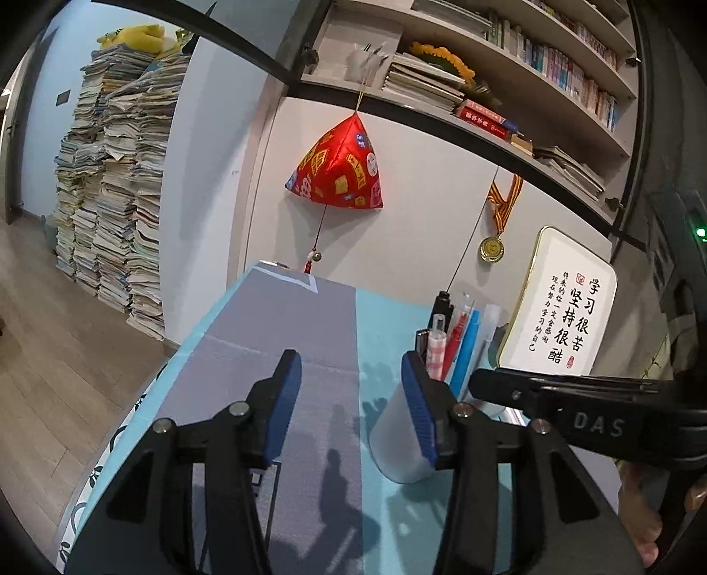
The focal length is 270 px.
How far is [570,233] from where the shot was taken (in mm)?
571

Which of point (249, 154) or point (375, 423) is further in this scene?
point (249, 154)

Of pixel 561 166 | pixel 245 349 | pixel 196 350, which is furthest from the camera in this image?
pixel 561 166

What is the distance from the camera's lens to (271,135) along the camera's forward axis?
51.9 cm

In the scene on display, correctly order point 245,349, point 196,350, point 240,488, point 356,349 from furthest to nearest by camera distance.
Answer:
point 356,349
point 245,349
point 196,350
point 240,488

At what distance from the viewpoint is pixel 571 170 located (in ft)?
1.97

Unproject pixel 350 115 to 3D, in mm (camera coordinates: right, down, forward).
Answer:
(-11, -371, 496)

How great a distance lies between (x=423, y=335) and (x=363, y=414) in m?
0.12

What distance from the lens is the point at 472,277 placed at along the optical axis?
0.65 metres

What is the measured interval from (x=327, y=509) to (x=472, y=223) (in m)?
0.62

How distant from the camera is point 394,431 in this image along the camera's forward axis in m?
0.17

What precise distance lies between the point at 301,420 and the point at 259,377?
0.188 ft

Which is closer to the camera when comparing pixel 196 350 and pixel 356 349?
pixel 196 350

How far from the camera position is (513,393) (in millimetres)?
114

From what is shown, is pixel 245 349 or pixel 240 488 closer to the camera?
pixel 240 488

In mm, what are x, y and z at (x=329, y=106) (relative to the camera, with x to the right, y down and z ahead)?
(-55, -394, 489)

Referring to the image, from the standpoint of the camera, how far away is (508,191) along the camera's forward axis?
21.48 inches

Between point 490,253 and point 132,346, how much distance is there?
1.17 meters

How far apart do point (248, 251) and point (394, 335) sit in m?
0.46

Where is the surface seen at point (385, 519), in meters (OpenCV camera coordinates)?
(0.022, 0.167, 0.143)

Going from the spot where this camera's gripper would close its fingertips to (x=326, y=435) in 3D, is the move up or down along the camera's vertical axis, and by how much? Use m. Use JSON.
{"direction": "down", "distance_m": 0.086}

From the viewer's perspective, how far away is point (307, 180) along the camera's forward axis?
18.37 inches

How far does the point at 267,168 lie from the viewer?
21.85 inches

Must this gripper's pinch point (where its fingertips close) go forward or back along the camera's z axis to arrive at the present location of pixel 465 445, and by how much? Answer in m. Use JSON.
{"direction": "back", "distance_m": 0.069}

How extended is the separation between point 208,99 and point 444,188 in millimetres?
572

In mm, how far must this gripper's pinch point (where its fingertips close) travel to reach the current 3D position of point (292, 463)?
112

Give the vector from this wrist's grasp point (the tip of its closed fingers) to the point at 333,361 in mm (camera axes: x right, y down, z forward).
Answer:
(-23, 43, 153)
